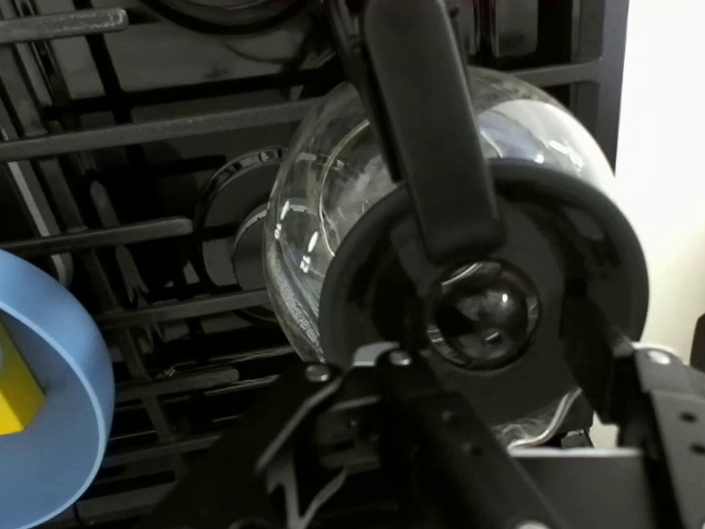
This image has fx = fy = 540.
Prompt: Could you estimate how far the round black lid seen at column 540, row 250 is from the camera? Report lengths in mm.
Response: ~163 millimetres.

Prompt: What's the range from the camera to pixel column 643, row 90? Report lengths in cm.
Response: ~32.2 centimetres.

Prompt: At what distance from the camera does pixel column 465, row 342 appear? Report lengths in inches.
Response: ~6.8 inches.

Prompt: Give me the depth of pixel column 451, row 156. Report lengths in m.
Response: ~0.139 metres.

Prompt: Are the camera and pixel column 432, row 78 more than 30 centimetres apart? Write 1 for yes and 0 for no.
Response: 0

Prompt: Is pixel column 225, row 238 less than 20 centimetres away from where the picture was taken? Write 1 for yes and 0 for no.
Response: 0

